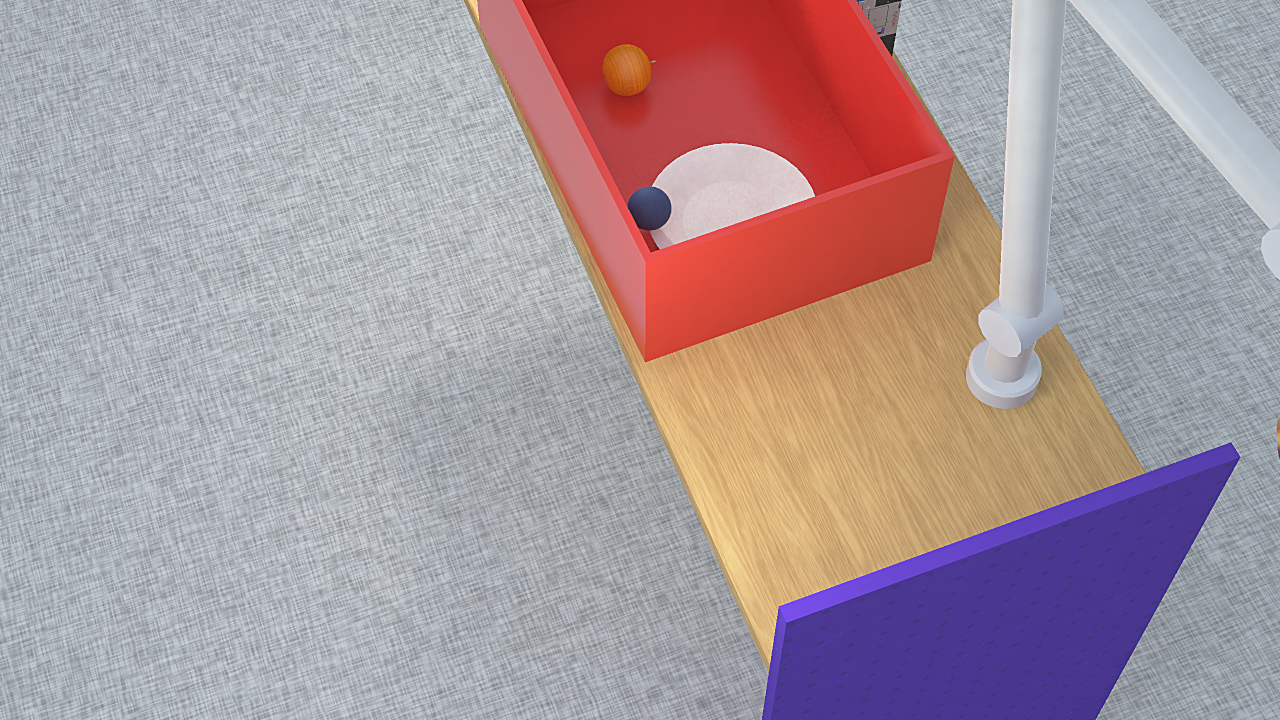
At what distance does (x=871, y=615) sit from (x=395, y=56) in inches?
70.68

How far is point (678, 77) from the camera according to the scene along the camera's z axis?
2647mm

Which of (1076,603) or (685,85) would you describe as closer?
(1076,603)

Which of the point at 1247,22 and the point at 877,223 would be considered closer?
the point at 877,223

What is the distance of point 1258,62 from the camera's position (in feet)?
11.520

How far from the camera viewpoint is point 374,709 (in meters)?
2.857

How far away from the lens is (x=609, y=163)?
257.0cm

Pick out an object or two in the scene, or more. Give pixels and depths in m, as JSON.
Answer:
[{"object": "ball", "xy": [650, 208], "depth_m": 2.438}]

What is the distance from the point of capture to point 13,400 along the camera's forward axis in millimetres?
3135

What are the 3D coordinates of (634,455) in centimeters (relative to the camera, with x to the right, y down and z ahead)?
(-0.9, 15.3, 308.2)

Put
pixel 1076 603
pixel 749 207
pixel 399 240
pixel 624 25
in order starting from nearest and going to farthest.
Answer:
pixel 1076 603 < pixel 749 207 < pixel 624 25 < pixel 399 240

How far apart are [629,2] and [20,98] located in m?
1.327

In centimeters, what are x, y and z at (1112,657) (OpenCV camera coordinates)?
(62.6, 39.4, 255.5)

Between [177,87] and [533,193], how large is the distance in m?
0.690

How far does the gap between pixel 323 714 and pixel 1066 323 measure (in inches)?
53.72

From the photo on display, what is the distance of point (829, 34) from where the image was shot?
2533mm

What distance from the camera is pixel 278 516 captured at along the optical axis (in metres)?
3.024

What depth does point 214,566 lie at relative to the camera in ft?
9.773
